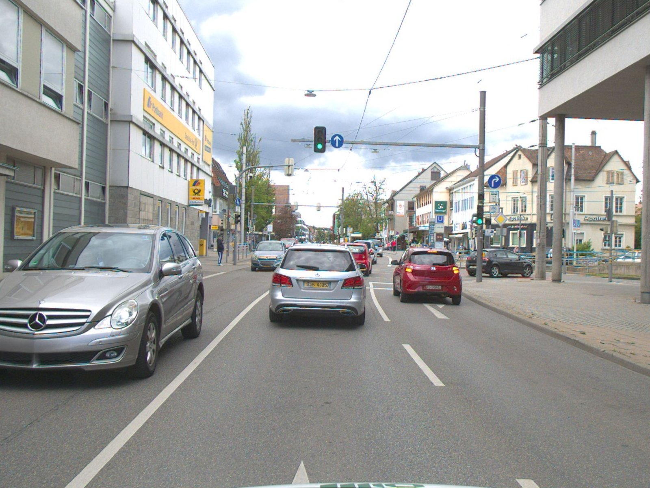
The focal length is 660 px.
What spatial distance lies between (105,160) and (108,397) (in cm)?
2504

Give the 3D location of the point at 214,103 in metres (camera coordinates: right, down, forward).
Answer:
(-9.14, -11.07, 54.53)

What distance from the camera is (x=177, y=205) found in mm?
41086

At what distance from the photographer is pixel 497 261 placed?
111ft

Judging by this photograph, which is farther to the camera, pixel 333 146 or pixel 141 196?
pixel 141 196

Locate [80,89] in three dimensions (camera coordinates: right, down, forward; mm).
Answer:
(-9915, -5975, 26809)

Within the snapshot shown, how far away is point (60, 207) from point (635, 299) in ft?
66.4

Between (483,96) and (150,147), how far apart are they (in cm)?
1757

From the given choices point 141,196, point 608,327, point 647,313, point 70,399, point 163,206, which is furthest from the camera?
point 163,206

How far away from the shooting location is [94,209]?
1122 inches

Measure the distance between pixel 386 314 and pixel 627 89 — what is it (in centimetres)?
1425

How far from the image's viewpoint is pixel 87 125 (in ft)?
88.8

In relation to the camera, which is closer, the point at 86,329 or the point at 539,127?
the point at 86,329

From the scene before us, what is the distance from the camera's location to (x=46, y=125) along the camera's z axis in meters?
20.7

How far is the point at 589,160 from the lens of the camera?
74.2 m

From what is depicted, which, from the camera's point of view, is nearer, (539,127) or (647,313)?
(647,313)

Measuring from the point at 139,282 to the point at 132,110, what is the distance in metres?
24.5

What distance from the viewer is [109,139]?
98.7ft

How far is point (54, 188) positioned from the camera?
78.2 ft

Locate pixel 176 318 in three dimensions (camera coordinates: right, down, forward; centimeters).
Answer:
(-192, 92, 850)

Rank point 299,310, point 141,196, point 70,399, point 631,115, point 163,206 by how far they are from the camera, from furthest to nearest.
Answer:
point 163,206 → point 141,196 → point 631,115 → point 299,310 → point 70,399

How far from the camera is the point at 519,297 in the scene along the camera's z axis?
19.4 meters

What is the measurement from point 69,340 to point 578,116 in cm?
2541
